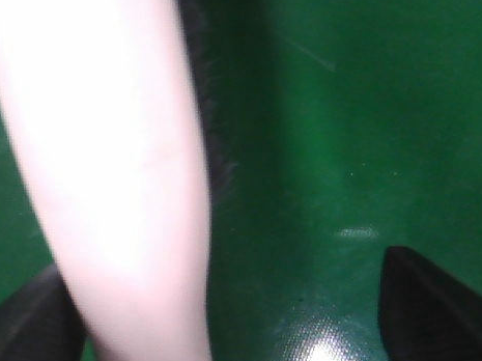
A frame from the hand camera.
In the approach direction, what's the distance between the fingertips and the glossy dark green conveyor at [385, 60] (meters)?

0.050

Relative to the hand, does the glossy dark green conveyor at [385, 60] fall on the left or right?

right

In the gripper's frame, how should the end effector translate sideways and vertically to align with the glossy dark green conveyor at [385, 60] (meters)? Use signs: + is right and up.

[0.046, 0.045]

